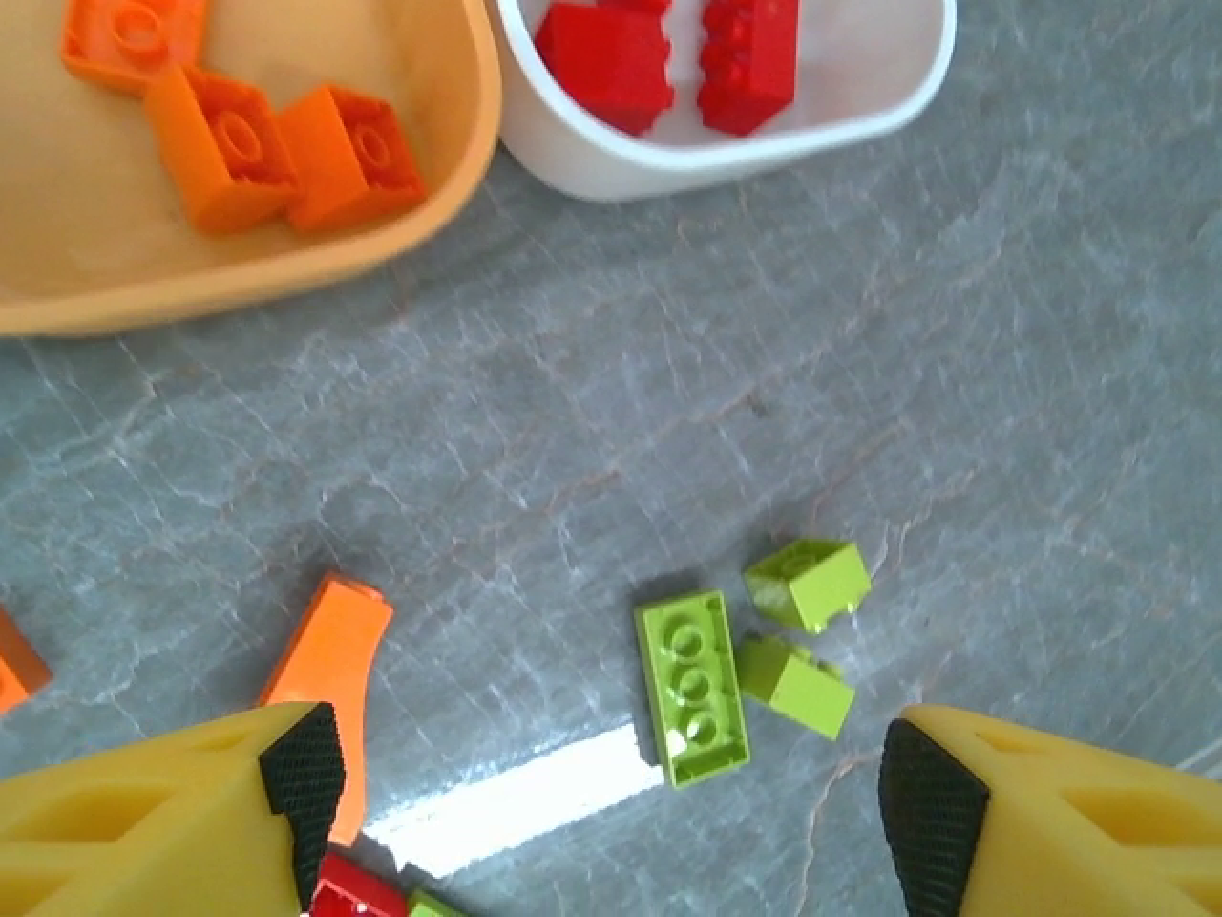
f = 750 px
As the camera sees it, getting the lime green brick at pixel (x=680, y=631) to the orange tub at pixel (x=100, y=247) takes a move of 172 mm left, 121 mm up and 52 mm back.
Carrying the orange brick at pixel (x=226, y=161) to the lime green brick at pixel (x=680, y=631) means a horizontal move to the right in the frame.
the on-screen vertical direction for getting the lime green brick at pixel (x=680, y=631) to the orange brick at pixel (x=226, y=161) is up
